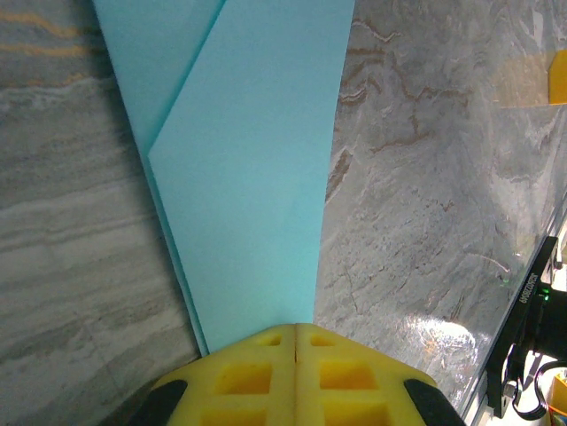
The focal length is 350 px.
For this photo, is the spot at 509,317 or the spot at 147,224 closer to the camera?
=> The spot at 147,224.
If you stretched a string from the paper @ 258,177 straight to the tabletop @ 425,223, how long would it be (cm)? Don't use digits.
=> Ten centimetres.
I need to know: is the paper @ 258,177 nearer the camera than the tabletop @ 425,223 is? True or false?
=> True.
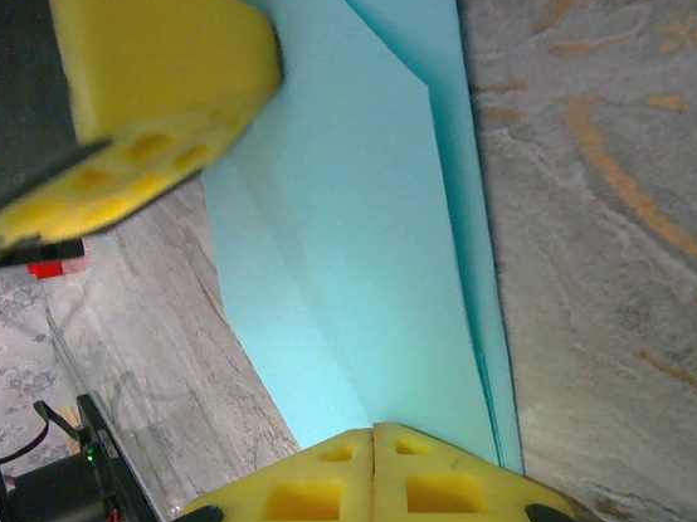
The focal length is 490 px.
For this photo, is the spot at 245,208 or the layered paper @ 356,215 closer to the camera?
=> The layered paper @ 356,215.
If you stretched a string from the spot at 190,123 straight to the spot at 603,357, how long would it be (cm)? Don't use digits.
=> Eight centimetres.
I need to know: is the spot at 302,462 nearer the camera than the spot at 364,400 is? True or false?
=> True.
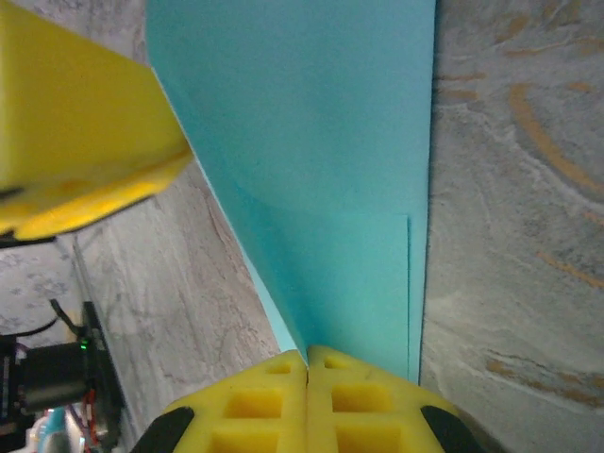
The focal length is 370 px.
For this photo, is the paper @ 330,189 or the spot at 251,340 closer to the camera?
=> The paper @ 330,189.
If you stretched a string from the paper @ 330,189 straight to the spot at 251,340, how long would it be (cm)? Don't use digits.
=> Seven centimetres.
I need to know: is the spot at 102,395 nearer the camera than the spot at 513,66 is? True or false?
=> False.
